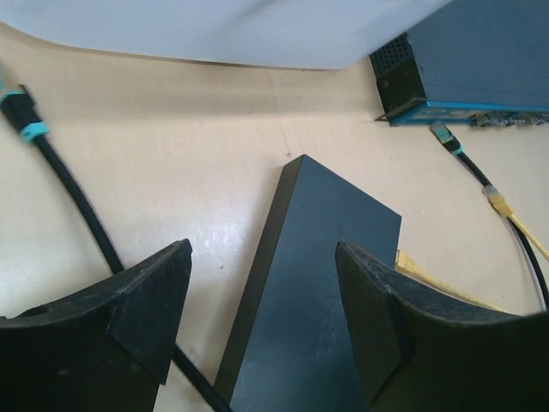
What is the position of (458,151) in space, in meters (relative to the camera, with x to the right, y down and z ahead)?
(0.194, -0.063, 0.356)

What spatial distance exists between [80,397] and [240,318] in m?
0.126

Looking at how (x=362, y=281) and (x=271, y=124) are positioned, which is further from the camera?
(x=271, y=124)

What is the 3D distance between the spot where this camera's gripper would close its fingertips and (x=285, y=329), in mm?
62

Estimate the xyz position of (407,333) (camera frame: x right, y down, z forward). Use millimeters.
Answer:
(28, 26, 71)

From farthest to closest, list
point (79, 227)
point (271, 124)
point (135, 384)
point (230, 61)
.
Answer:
point (271, 124) > point (230, 61) > point (79, 227) > point (135, 384)

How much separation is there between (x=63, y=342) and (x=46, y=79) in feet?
0.549

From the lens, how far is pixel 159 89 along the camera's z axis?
205 mm

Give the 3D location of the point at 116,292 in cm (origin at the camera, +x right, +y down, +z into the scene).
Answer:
(-4.3, 2.2, 8.9)

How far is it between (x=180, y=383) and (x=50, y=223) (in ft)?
0.341

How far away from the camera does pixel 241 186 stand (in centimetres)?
22.1

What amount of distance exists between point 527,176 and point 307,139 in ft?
1.214

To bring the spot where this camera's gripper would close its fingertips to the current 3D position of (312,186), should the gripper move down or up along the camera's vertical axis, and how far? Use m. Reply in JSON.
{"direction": "up", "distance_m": 0.032}

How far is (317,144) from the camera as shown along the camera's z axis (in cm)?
26.4

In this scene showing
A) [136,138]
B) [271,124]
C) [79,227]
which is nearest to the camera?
[79,227]

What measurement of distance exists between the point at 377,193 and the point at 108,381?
0.251 m

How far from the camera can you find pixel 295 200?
20.9 centimetres

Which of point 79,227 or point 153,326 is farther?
point 79,227

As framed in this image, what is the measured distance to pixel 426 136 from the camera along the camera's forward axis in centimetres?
34.5

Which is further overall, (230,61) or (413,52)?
(413,52)

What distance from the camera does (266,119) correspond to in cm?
24.3

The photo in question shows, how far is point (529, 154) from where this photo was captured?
470 millimetres

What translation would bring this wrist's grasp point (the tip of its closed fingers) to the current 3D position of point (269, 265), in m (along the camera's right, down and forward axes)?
(0.002, 0.015, 0.041)

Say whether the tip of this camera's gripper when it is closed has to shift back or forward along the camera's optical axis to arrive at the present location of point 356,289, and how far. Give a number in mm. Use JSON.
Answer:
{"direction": "back", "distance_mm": 37}

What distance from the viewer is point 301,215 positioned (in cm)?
20.9

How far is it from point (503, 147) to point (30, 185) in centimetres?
49.9

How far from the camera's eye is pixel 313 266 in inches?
8.07
